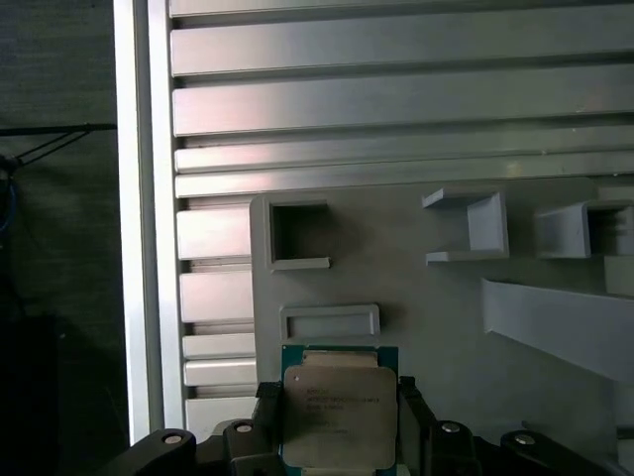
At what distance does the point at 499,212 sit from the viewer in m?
0.205

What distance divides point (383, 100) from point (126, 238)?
18.9 cm

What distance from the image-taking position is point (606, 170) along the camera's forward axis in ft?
0.820

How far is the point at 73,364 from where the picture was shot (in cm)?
109.7

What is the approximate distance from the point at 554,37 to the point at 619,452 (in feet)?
0.876

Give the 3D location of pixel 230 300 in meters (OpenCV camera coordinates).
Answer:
(-0.054, 0.037, 0.251)

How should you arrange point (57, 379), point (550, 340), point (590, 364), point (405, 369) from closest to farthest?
point (590, 364), point (550, 340), point (405, 369), point (57, 379)

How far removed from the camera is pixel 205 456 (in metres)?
0.105

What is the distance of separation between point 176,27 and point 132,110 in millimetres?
64

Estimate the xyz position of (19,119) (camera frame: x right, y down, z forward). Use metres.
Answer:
(-0.874, -0.362, 1.148)

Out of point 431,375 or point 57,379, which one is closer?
point 431,375

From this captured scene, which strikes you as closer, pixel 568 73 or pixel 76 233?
pixel 568 73

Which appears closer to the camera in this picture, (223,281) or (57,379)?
(223,281)

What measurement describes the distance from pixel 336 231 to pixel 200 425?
5.89 inches

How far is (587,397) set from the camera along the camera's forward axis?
0.239 m

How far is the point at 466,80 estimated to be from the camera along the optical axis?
0.253m

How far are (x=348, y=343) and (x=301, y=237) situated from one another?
70 millimetres

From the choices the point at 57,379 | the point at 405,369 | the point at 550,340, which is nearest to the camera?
the point at 550,340

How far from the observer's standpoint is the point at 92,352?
1097mm

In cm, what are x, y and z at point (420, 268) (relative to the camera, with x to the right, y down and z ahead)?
(6.5, 1.6, 24.3)

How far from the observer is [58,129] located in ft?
3.146

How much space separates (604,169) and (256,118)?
0.227m

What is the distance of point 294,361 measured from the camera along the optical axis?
0.163 metres
